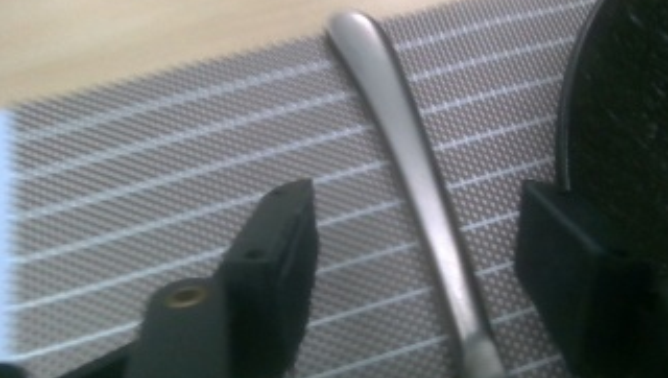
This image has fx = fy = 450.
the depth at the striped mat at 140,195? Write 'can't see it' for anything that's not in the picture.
It's roughly 0.134 m from the lens.

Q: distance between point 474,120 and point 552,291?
Around 0.066 m, point to point.

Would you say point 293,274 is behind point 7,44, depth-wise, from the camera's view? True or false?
False

